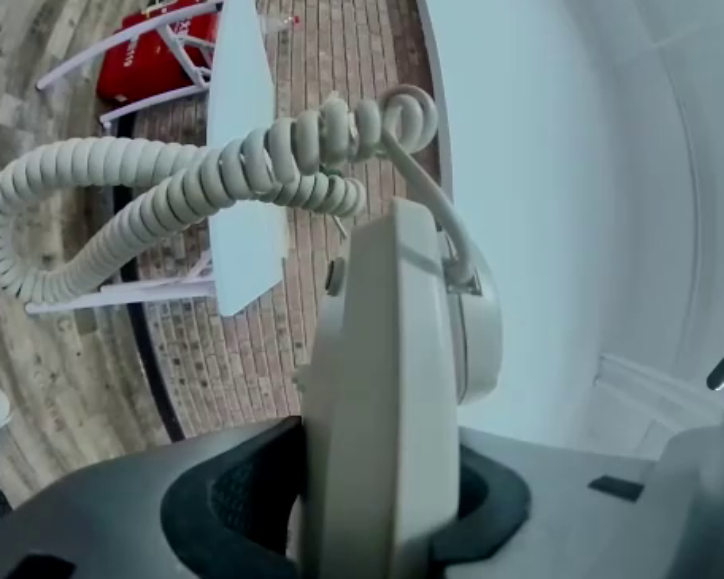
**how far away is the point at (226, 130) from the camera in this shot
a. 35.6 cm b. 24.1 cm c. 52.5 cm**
a

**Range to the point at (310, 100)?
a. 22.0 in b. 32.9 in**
b

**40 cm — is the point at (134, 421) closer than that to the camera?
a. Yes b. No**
b

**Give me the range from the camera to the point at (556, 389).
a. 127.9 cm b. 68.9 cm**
a

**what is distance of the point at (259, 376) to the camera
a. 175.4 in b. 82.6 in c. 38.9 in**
c

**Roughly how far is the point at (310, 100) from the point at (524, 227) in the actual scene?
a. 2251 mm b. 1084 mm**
b

